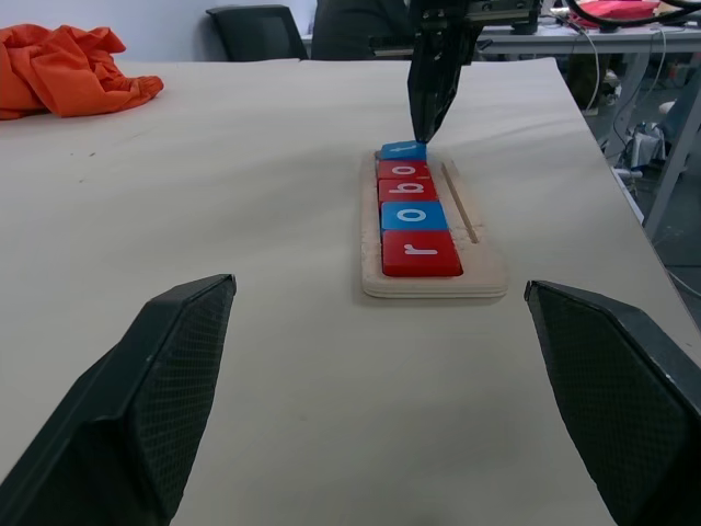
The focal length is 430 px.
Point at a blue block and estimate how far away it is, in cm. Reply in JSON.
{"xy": [420, 214], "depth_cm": 22.5}
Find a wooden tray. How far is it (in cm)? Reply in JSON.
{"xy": [483, 279], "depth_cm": 18.5}
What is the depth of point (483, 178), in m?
0.28
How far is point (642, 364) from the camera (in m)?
0.06
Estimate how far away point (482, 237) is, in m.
0.21
